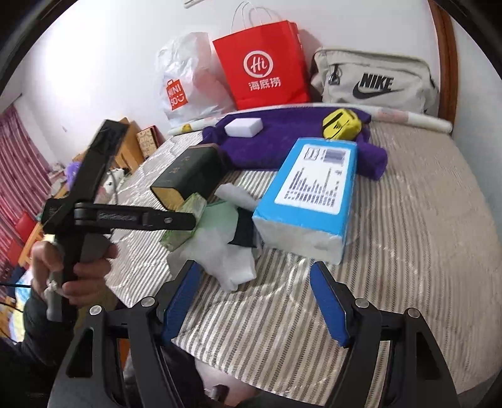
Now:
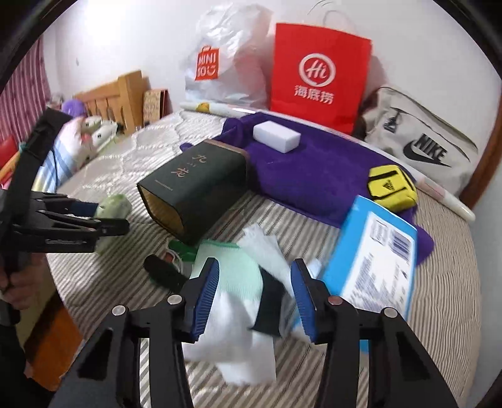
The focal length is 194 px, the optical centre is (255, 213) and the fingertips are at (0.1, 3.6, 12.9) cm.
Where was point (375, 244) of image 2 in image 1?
[307, 162]
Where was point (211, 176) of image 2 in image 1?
[195, 165]
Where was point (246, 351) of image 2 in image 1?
[232, 259]
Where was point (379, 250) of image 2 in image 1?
[311, 164]
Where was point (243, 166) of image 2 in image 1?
[216, 153]
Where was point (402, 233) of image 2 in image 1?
[337, 148]
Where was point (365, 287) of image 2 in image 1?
[298, 187]
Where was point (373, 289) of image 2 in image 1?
[305, 186]
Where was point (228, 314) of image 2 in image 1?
[217, 241]
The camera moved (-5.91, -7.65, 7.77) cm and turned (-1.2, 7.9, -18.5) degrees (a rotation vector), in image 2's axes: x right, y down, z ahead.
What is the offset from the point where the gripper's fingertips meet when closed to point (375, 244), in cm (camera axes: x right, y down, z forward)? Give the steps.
In image 1: (307, 162)
Lens distortion: too large to triangulate
Depth ~ 14.9 cm
Right of the camera ~ 10.8 cm
Down from the camera ~ 2.8 cm
Offset = (right, down, depth) - fingertips = (10.8, 2.8, 14.9) - (0.1, 3.6, 12.9) = (10.7, -0.8, 2.0) cm
Between the fingers? no
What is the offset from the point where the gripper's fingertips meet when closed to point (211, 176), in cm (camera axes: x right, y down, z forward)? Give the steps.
In image 1: (195, 165)
Lens distortion: too large to triangulate
Depth ~ 19.6 cm
Right of the camera ~ -4.5 cm
Down from the camera ~ -3.9 cm
Offset = (right, down, depth) - fingertips = (-4.5, -3.9, 19.6) - (0.1, 3.6, 12.9) = (-4.6, -7.5, 6.7) cm
Between the fingers? no
